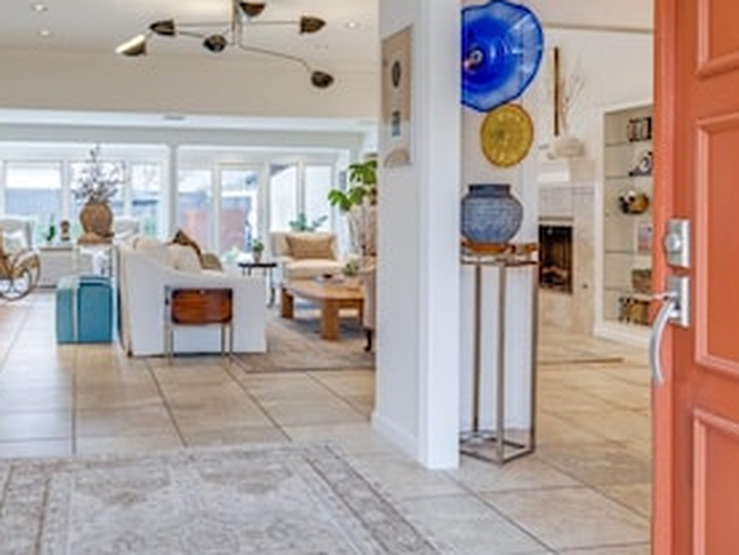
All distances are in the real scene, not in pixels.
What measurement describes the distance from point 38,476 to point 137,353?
8.27 feet

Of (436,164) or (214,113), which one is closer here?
(436,164)

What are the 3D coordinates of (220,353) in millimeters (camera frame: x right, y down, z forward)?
(-1153, 564, 5682)

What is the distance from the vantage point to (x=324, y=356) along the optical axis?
5808mm

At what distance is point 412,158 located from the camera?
3.35 meters

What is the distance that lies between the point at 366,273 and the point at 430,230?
3010 millimetres

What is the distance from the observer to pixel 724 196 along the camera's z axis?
170cm

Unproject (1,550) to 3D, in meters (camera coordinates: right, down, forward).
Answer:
(-1.18, 0.88, 2.32)

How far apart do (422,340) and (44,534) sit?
167 centimetres

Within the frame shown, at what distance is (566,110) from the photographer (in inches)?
277

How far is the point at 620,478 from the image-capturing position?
3427 millimetres

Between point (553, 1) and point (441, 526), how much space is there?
9.23 feet

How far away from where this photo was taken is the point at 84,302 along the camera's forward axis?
5853 mm

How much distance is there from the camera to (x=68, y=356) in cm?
543

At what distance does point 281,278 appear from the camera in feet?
27.9

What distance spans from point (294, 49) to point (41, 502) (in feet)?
21.1

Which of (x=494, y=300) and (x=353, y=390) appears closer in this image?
(x=494, y=300)

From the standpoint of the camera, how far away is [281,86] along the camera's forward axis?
896 cm

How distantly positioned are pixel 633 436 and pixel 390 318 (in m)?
1.36

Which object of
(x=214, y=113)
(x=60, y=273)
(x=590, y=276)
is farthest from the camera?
(x=60, y=273)

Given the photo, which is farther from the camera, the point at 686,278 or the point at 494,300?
the point at 494,300

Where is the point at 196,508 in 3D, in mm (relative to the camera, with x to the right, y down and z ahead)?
(-651, 841, 2790)

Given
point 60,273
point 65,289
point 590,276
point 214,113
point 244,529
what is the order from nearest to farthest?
point 244,529, point 65,289, point 590,276, point 214,113, point 60,273
